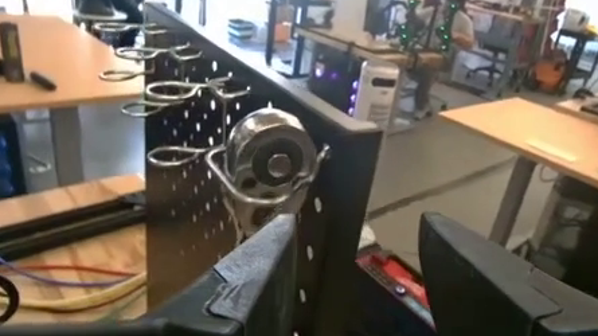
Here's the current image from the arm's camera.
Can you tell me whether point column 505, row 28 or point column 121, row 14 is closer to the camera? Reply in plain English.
Closer: point column 121, row 14

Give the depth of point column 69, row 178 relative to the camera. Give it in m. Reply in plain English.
Approximately 2.01m.

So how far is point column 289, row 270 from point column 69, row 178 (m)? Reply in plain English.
My estimate is 2.16m.

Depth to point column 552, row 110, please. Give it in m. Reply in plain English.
It's 2.08m away.

